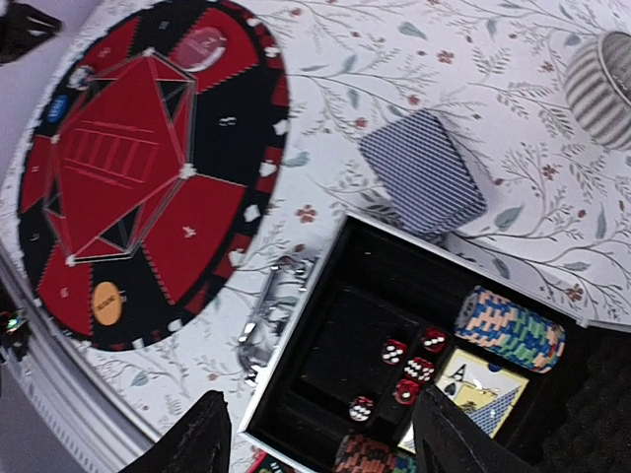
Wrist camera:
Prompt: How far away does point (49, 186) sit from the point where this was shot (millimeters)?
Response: Around 377 millimeters

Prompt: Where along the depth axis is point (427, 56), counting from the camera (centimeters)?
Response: Around 27.6 centimeters

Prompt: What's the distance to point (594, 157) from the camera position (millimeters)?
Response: Around 228 millimeters

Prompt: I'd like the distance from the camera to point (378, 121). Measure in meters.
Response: Around 0.279 meters

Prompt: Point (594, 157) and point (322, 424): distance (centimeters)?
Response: Around 33.4 centimeters

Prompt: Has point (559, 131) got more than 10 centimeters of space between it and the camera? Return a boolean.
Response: True

